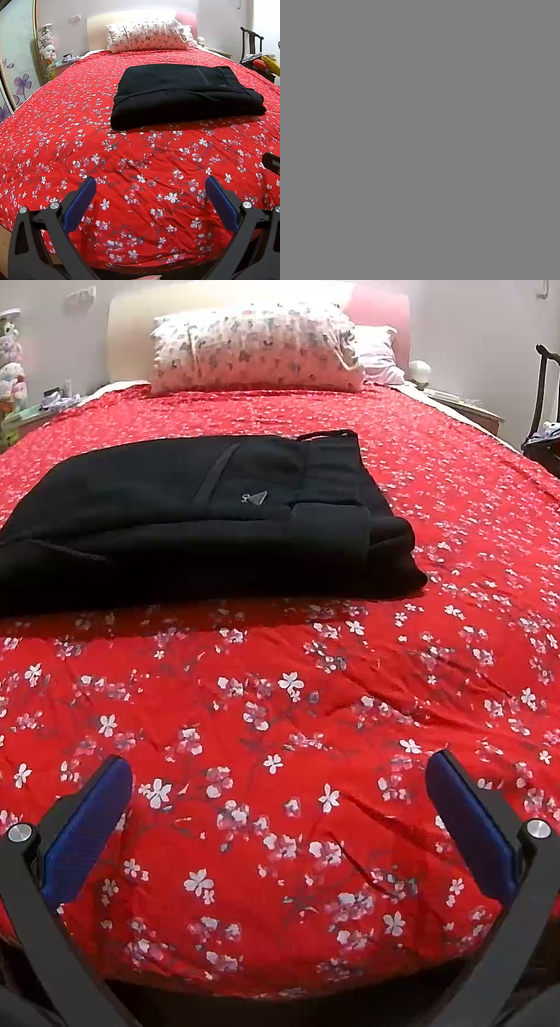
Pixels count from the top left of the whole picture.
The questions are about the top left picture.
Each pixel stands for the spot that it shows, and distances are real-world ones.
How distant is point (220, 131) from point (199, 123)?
3.3 centimetres

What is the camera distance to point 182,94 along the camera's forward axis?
15.9cm

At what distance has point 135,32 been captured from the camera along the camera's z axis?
0.828 metres

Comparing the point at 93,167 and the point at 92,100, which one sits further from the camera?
the point at 92,100

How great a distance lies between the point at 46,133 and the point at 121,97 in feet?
0.500

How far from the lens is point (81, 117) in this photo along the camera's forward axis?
0.234 m

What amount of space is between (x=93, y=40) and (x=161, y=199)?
1.870 m

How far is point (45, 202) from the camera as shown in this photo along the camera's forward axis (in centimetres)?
11.2

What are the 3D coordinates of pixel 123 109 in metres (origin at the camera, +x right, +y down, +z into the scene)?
(-0.022, -0.039, 0.165)

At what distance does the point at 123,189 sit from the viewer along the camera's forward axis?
0.394ft

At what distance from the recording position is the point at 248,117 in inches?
7.03

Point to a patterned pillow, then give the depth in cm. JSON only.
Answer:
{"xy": [147, 35], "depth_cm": 83.5}

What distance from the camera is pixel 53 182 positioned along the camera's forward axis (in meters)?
0.130

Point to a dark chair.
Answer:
[251, 47]

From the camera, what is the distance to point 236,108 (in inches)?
6.66

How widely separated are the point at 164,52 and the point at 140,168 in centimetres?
102.0

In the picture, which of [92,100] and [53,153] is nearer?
[53,153]

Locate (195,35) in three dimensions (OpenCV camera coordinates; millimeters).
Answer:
(713, -1422, 1251)

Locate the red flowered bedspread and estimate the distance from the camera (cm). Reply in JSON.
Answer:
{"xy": [130, 164], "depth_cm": 13.7}
